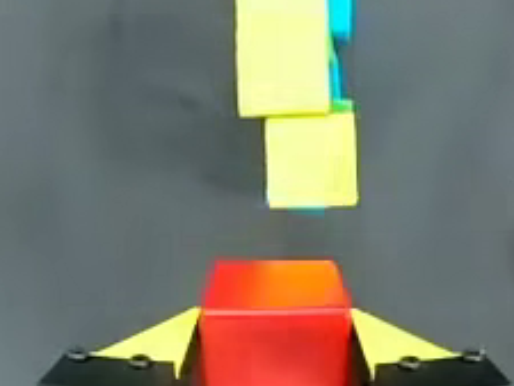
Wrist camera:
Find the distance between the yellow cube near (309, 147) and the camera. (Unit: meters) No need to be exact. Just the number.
0.16
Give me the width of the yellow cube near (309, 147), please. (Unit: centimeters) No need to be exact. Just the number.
3
